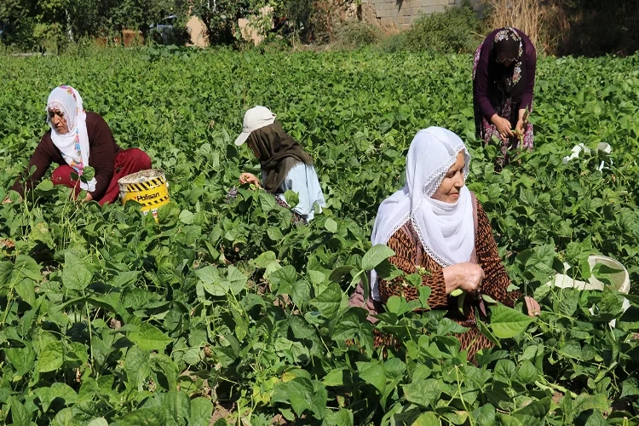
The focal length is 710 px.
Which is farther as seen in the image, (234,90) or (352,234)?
(234,90)

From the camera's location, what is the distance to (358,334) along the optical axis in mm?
2055

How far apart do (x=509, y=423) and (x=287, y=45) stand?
55.0 feet

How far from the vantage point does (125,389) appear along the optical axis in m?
2.06

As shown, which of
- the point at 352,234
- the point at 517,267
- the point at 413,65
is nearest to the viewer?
the point at 517,267

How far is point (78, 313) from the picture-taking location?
2.46m

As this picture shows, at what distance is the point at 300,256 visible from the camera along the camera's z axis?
3.32 metres

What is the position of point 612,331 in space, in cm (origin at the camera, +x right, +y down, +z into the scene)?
(87, 35, 211)

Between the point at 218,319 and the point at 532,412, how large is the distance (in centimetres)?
123

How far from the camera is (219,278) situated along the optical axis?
2.47 m

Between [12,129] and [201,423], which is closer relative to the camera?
[201,423]

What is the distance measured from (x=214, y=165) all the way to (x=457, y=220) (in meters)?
2.24

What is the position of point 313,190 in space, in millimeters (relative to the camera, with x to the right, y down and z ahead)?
(-36, -127, 3988)

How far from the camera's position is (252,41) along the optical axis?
18.1 meters

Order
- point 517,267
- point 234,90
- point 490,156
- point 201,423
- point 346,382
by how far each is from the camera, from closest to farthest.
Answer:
point 201,423
point 346,382
point 517,267
point 490,156
point 234,90

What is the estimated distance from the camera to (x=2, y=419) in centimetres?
193

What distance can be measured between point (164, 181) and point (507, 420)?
10.5 ft

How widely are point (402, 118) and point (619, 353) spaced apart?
417 cm

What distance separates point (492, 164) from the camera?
14.0ft

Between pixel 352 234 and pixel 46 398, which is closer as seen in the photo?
pixel 46 398

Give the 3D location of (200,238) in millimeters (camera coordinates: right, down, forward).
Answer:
(-546, 119, 3268)

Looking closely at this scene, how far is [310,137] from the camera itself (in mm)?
5695

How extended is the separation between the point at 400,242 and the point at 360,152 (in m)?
2.59
